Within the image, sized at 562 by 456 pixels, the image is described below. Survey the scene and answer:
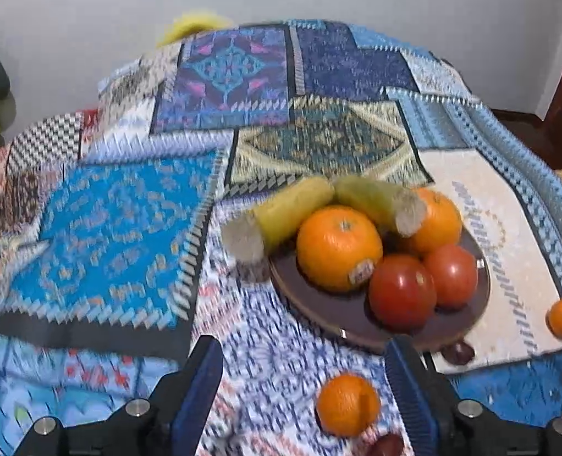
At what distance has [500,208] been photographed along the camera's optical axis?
0.316 m

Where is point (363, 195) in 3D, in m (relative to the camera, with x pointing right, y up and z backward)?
(0.062, 0.025, -0.250)

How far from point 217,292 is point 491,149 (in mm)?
410

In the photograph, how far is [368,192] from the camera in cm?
24.5

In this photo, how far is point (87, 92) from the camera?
120.5 centimetres

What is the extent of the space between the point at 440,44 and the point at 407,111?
1316mm

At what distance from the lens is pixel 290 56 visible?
20.16 inches

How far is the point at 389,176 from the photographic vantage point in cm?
38.1

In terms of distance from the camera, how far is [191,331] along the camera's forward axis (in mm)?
227

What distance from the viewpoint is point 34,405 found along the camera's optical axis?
6.81 inches

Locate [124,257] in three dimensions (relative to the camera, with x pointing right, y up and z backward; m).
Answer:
(-0.137, -0.023, -0.273)

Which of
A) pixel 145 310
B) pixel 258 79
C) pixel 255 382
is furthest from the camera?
pixel 258 79

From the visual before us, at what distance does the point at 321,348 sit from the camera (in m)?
0.217

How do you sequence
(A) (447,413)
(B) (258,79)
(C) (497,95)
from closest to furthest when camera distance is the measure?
(A) (447,413)
(B) (258,79)
(C) (497,95)

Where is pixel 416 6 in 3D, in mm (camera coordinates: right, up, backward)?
(584, 1027, -1211)

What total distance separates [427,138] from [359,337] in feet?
1.109

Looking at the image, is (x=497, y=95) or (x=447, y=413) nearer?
(x=447, y=413)

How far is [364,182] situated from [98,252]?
24.0 centimetres

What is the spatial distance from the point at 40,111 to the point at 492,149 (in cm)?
164.9

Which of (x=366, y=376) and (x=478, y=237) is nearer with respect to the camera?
(x=366, y=376)

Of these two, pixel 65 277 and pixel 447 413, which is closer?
pixel 447 413

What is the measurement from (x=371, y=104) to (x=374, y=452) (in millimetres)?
456

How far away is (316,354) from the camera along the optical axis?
0.700 feet
